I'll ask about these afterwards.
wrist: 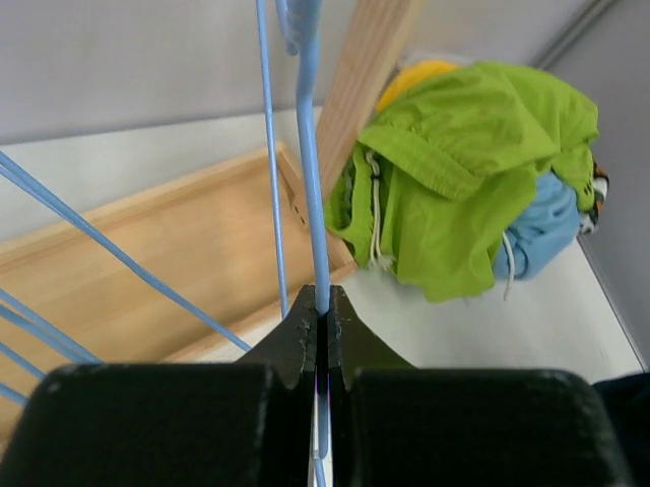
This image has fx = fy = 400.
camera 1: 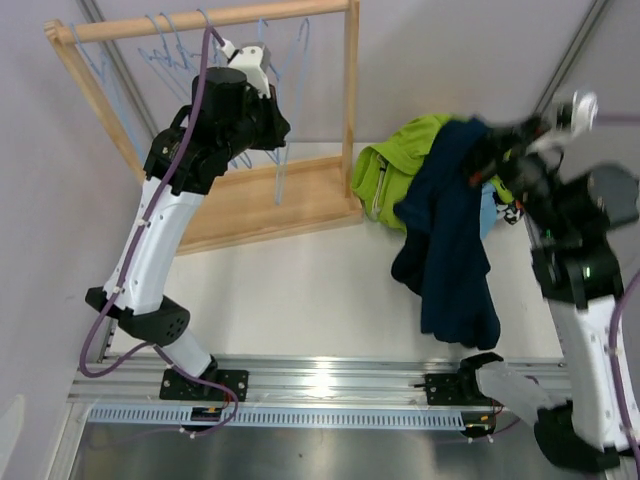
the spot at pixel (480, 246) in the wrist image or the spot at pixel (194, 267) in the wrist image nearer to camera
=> The spot at pixel (480, 246) in the wrist image is closer to the camera.
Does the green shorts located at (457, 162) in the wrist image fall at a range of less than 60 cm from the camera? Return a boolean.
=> true
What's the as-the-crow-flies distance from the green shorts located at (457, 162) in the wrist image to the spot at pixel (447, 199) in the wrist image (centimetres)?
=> The distance is about 5.8 cm.
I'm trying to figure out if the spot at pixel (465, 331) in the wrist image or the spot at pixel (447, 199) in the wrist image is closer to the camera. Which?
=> The spot at pixel (447, 199) in the wrist image, by the look of it.
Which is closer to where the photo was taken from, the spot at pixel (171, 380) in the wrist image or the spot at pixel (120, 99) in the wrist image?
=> The spot at pixel (171, 380) in the wrist image, I think.
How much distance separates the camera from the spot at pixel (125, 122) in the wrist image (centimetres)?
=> 61.5 cm from the camera.
